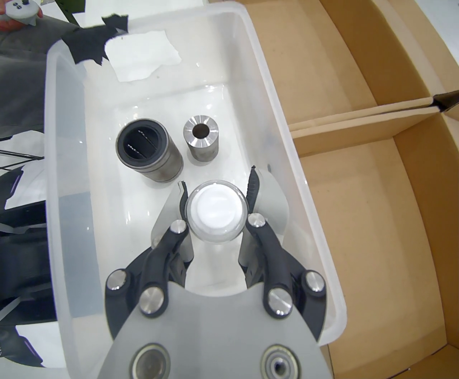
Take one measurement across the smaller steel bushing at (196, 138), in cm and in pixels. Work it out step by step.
True size ≈ 3.6 cm
Opposite edges: (184, 138), (218, 138)
Size in the image = 218 − 184 = 34 px
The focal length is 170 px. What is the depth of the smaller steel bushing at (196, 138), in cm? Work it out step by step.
Depth = focal length × true size ÷ size in the image = 170 × 3.6 ÷ 34 = 18.0 cm
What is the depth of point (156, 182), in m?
0.225
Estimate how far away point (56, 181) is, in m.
0.127
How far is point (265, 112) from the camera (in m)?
0.154
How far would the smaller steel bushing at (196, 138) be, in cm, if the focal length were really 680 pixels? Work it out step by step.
Depth = focal length × true size ÷ size in the image = 680 × 3.6 ÷ 34 = 72.0 cm
